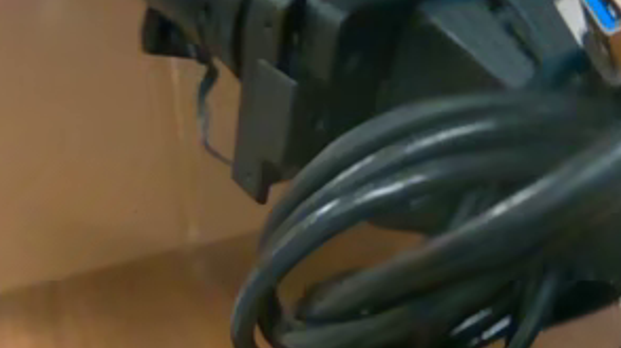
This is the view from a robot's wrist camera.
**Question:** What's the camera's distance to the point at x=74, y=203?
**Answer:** Close to 96 centimetres.

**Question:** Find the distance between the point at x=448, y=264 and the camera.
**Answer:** Roughly 11 centimetres from the viewpoint.

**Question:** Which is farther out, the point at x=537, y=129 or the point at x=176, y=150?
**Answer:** I think the point at x=176, y=150.

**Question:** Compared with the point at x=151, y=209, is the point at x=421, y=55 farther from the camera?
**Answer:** no

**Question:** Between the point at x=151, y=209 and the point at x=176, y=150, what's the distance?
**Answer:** About 10 centimetres, straight-line.

